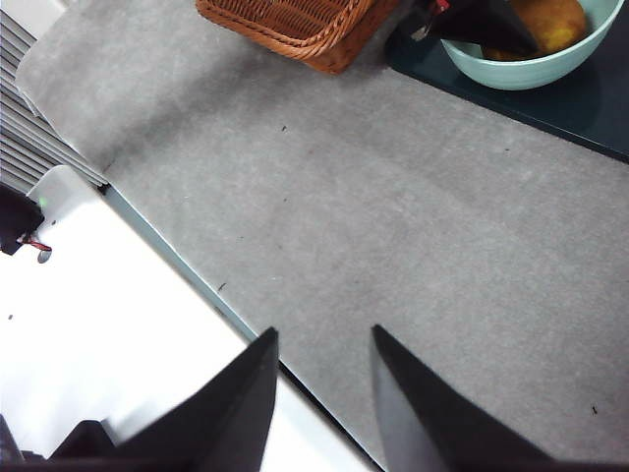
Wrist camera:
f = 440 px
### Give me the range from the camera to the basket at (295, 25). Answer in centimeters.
It's about 45.0 cm away.

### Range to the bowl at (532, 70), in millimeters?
289 mm or so.

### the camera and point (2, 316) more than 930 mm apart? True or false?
false

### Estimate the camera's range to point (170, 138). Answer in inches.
That's 18.5 in.

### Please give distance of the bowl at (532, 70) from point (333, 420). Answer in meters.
My estimate is 0.267 m.

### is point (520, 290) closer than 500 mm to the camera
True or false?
true

